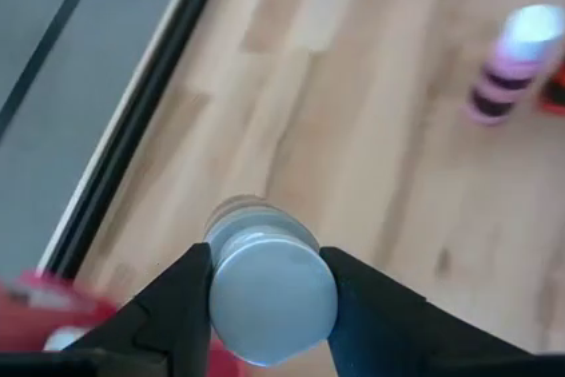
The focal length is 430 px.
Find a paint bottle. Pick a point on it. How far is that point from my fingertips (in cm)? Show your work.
Where the fingertips would meet: at (267, 264), depth ≈ 11.0 cm
Paint bottle: at (533, 30), depth ≈ 25.1 cm
Forward = object depth − fingertip depth = 25.1 − 11.0 = 14.1 cm
Right of the fingertips ≈ 17.0 cm
Down from the fingertips ≈ -11.2 cm
Distance = √(forward² + right² + down²) = √(14.1² + 17.0² + (-11.2)²) = 24.8 cm
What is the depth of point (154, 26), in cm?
157.5
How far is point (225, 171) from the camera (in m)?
0.379
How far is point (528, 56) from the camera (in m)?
0.262
